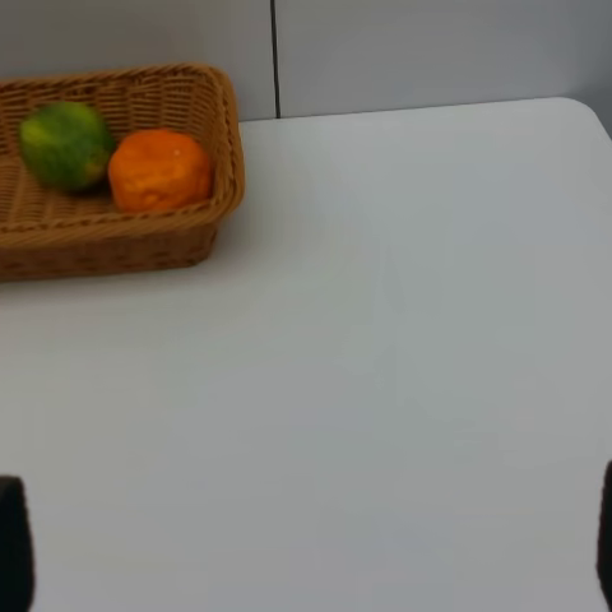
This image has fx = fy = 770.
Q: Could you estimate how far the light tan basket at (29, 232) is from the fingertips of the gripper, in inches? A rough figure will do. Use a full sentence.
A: The straight-line distance between the gripper tips and the light tan basket at (29, 232) is 16 inches.
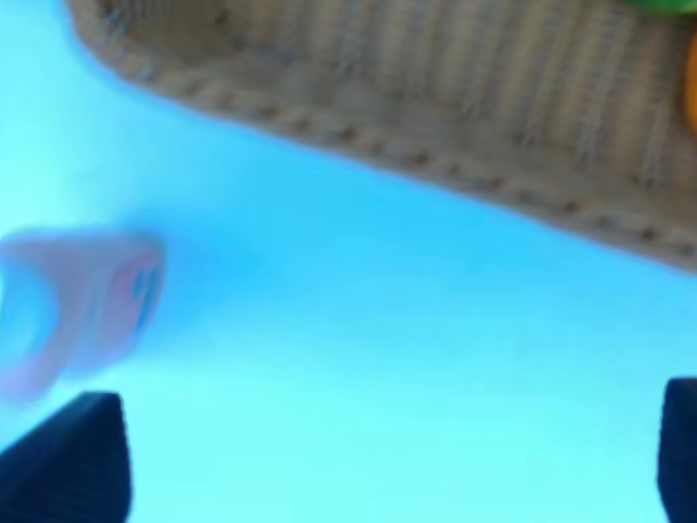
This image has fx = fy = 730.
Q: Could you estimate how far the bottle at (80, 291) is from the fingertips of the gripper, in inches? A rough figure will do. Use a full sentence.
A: The straight-line distance between the gripper tips and the bottle at (80, 291) is 5 inches.
